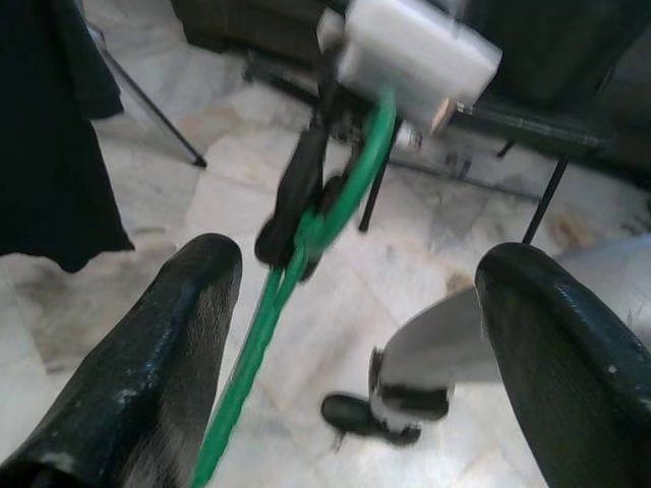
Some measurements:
**Question:** Could you estimate how far the spot at <197, 309> is from the camera?
[A] 1.6 inches
[B] 0.6 inches
[C] 1.0 inches
[D] 2.8 inches
**Answer:** [D] 2.8 inches

**Question:** nearer the camera? the spot at <66, 66> or the spot at <399, 448>
[A] the spot at <399, 448>
[B] the spot at <66, 66>
**Answer:** [B] the spot at <66, 66>

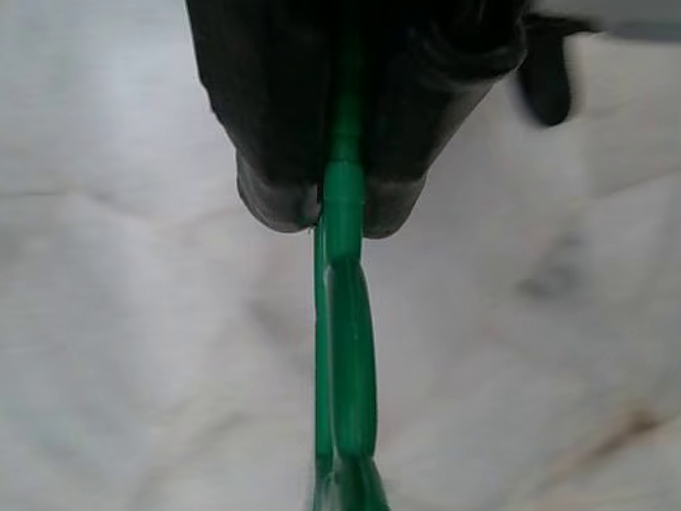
**Question:** Could you estimate how far the spot at <234, 351> is from the camera?
[A] 24.4 inches
[B] 51.0 inches
**Answer:** [A] 24.4 inches

**Question:** nearer the camera? the spot at <665, 484> or the spot at <221, 323>
[A] the spot at <665, 484>
[B] the spot at <221, 323>
**Answer:** [B] the spot at <221, 323>

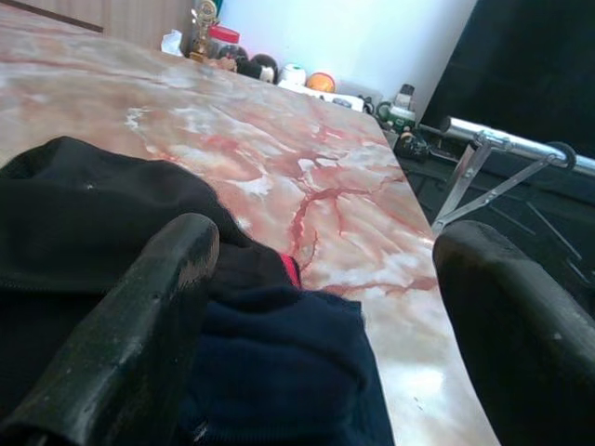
**Question:** Could you estimate how far the spot at <427, 287> is from the camera?
[A] 6.7 inches
[B] 2.1 inches
[C] 3.7 inches
[D] 11.8 inches
**Answer:** [D] 11.8 inches

**Question:** nearer the camera? the spot at <506, 245> or the spot at <21, 44>
[A] the spot at <21, 44>
[B] the spot at <506, 245>
**Answer:** [B] the spot at <506, 245>

